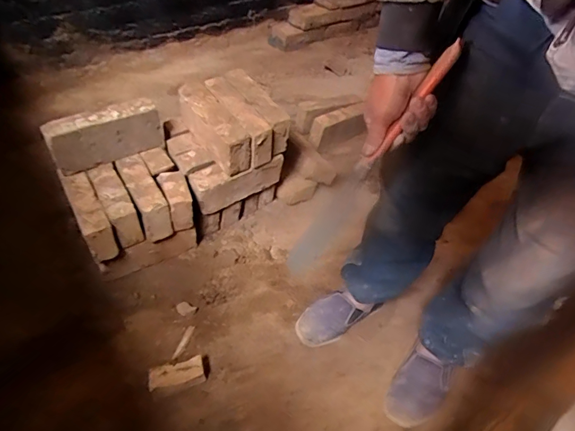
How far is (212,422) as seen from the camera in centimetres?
83.2

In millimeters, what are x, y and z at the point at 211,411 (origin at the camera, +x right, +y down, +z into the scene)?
(-159, 408, 846)

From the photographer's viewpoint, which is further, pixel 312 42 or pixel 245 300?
pixel 312 42

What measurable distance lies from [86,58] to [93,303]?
118.8cm

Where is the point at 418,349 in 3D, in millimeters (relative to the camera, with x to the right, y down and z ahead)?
(292, 300, 913)

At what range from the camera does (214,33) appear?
2.018 metres

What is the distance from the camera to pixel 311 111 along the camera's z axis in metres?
1.455

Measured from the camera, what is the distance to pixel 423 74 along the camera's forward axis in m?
0.542

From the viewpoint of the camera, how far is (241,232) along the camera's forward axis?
1.164m

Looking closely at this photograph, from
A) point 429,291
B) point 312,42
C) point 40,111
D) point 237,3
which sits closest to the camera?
point 429,291

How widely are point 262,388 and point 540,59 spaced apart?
0.775 metres

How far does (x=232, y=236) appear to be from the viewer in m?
1.153

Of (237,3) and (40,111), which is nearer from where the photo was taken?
(40,111)

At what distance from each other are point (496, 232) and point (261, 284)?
0.636 metres

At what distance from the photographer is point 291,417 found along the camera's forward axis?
84.8 cm

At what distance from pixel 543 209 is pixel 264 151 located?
0.642m

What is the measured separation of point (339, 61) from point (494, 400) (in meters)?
1.683

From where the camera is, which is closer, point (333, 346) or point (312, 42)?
point (333, 346)

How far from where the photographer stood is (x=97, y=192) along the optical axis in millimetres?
927

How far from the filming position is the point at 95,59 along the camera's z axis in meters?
1.712

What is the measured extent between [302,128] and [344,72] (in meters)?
0.722

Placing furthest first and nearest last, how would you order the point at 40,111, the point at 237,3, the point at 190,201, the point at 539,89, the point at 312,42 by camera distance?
the point at 312,42
the point at 237,3
the point at 40,111
the point at 190,201
the point at 539,89

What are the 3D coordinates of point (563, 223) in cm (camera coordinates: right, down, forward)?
(33.0, 0.9, 49.0)
